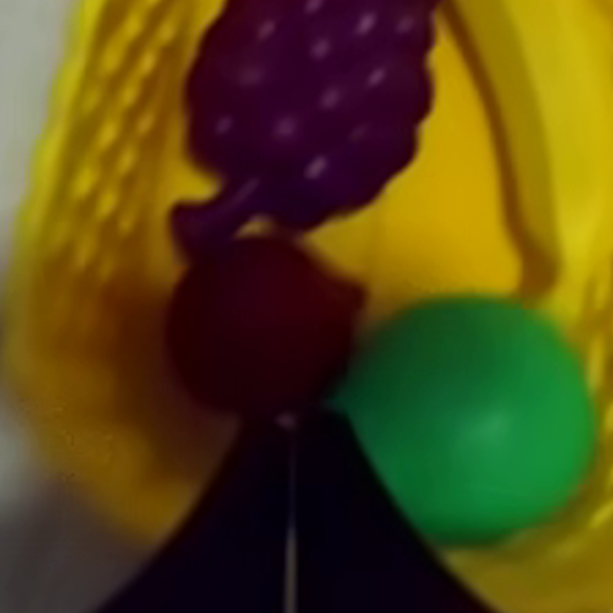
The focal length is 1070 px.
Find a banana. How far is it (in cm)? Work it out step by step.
Pixel: (529, 15)
Opposite edges: (477, 62), (601, 19)
Apparent size = sqrt((601 - 477)**2 + (62 - 19)**2) = 131 px
Actual size ~ 3.9 cm
Depth = focal length * actual size / apparent size = 1070 * 3.9 / 131 = 31.9 cm
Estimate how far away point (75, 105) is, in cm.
19.6
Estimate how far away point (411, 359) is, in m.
0.25
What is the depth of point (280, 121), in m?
0.26
